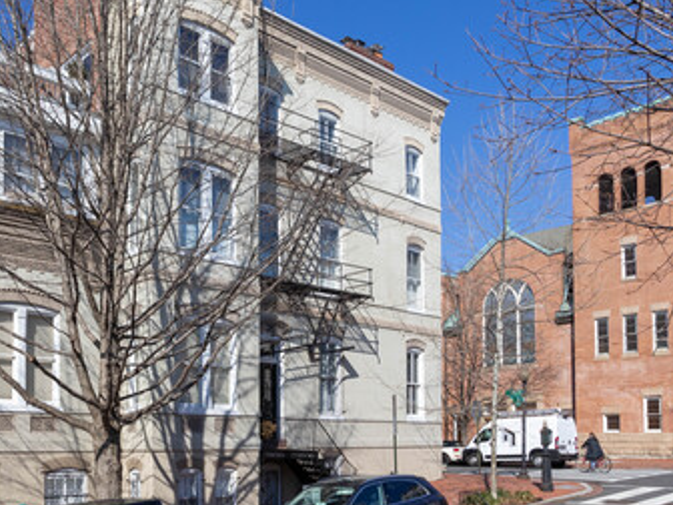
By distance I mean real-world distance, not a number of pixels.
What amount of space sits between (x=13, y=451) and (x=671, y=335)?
36.2m

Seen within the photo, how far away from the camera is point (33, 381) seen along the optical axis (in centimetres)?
1825

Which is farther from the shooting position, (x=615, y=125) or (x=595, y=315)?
(x=595, y=315)

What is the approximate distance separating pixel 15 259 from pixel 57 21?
5.04 metres

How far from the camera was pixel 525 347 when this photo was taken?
164 ft

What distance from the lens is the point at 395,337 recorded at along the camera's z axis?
27.5 metres

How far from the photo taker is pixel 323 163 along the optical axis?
24.4m

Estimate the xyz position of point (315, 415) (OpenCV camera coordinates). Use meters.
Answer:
(-0.55, 4.08, 24.53)

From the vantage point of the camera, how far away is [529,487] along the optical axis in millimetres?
27653

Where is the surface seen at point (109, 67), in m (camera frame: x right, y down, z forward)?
(-3.44, -2.81, 14.33)

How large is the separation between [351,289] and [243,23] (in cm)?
763

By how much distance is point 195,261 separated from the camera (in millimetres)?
15103

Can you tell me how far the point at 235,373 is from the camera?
70.0 ft

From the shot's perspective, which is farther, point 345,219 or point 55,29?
point 345,219

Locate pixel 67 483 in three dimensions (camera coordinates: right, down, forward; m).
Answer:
(-5.27, 4.54, 18.64)

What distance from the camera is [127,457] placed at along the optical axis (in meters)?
19.1

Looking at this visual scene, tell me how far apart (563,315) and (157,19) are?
40085 millimetres

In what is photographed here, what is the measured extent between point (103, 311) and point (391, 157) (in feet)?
48.2

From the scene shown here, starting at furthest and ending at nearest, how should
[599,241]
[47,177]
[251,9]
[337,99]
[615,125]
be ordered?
[599,241] → [337,99] → [251,9] → [47,177] → [615,125]

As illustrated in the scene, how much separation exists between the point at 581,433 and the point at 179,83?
118 ft

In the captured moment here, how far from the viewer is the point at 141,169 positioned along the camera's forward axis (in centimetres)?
1647

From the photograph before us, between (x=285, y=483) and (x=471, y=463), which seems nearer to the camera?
(x=285, y=483)

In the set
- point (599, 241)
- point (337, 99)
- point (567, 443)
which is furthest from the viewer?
point (599, 241)
